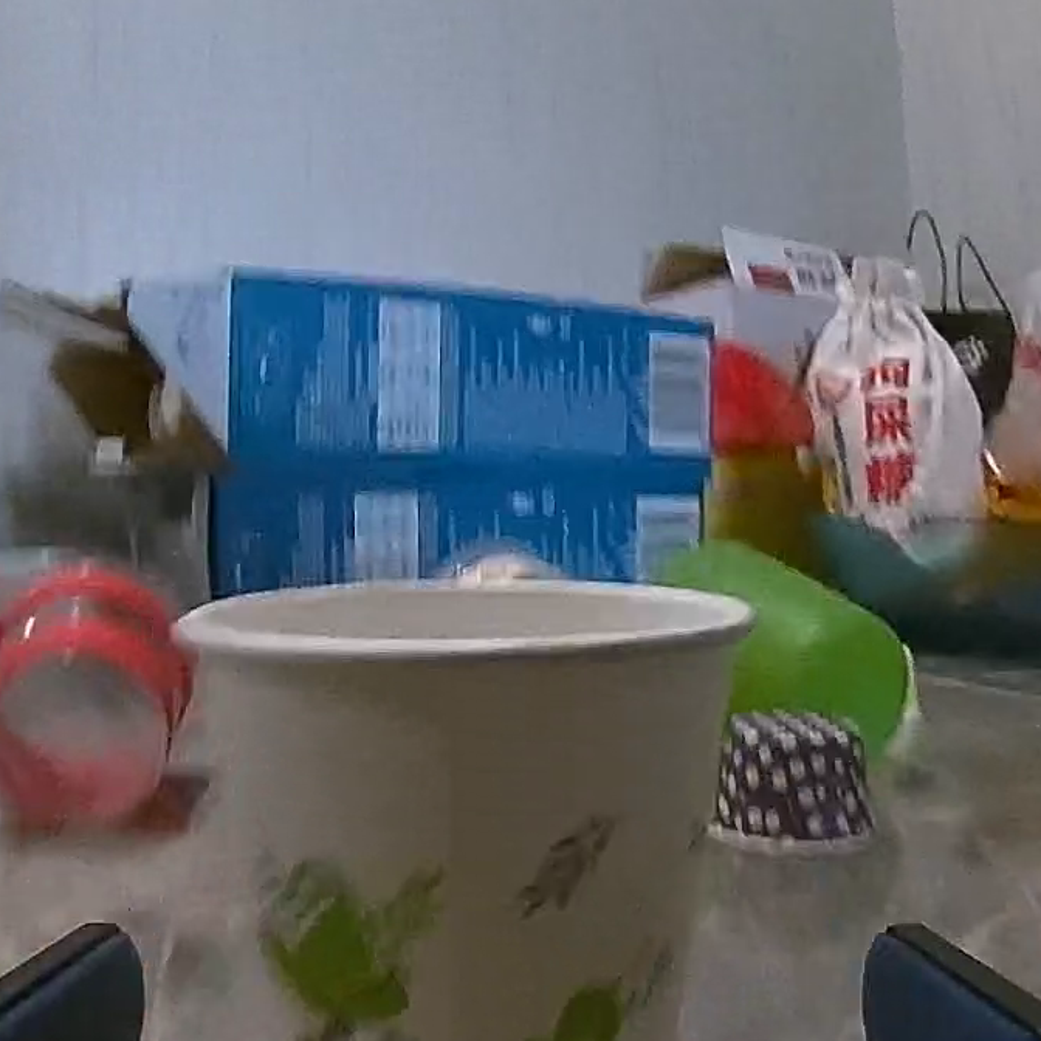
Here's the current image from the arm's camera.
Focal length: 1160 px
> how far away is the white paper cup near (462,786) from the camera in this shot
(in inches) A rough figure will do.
The depth is 5 in.
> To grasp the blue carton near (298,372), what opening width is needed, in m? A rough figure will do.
Best guess: 0.10 m.
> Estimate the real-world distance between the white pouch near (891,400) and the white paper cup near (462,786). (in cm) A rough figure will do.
Approximately 60 cm.
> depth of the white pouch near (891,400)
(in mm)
I'd say 643 mm.
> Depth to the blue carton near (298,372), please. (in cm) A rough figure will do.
57 cm.
